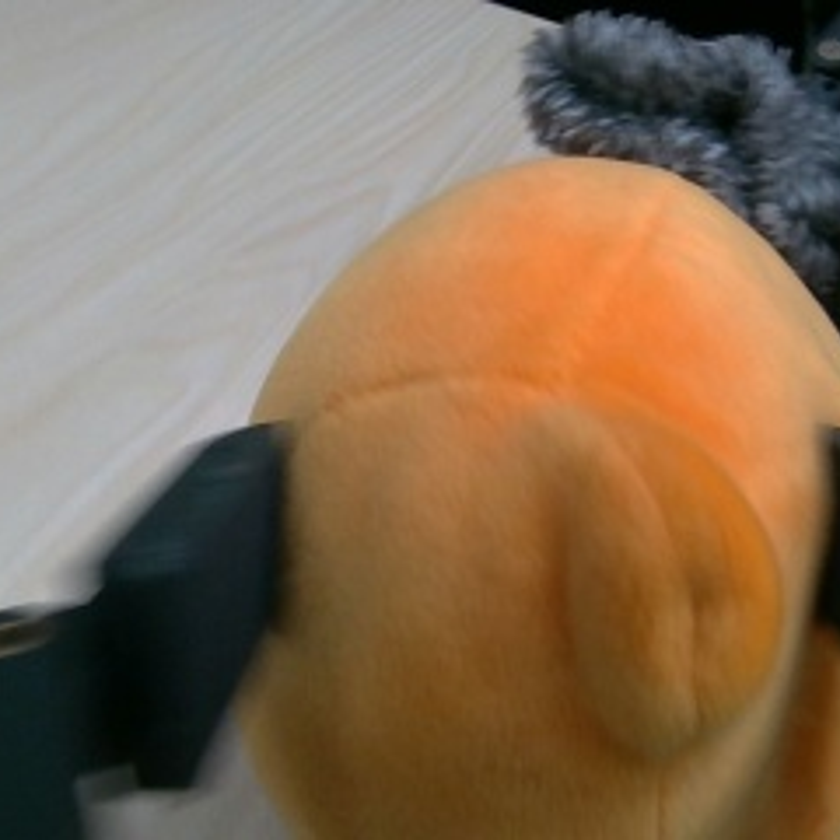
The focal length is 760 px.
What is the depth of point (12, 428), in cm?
20.2
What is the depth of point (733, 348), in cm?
8.5
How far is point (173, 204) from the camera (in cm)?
27.7
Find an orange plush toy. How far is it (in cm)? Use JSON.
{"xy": [554, 670], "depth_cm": 7.9}
